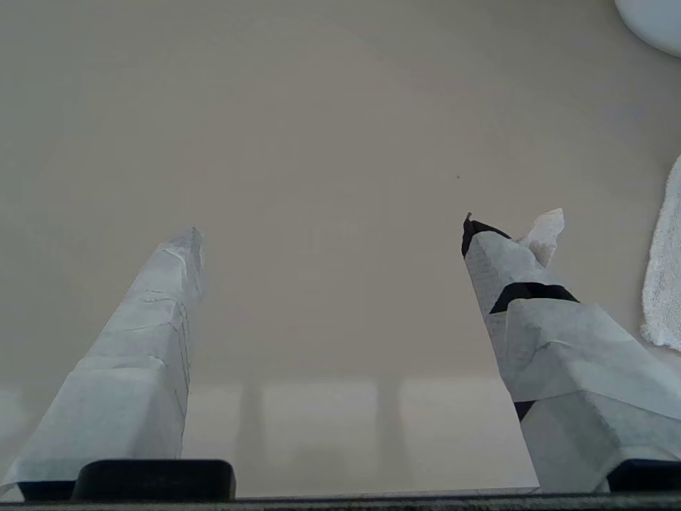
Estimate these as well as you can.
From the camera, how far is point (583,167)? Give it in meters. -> 0.24 meters or so.
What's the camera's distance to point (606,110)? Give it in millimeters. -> 255 millimeters.
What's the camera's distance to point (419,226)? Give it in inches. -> 9 inches, roughly.
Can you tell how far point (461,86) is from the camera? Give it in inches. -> Close to 10 inches.
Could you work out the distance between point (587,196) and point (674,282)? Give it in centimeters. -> About 5 centimeters apart.
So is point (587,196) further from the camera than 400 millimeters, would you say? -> no
